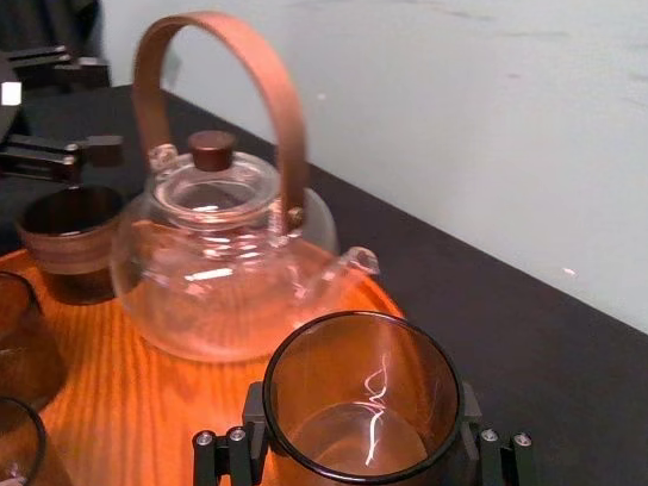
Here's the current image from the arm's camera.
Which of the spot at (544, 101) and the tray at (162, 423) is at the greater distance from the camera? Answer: The spot at (544, 101).
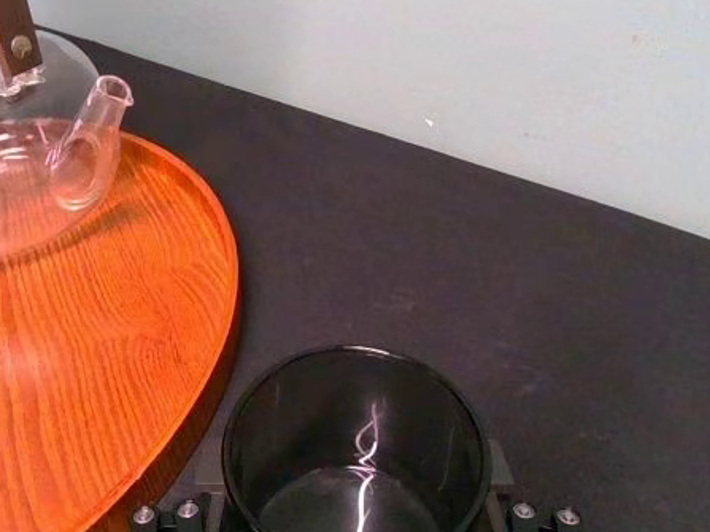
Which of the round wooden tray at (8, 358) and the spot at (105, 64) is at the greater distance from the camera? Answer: The spot at (105, 64).
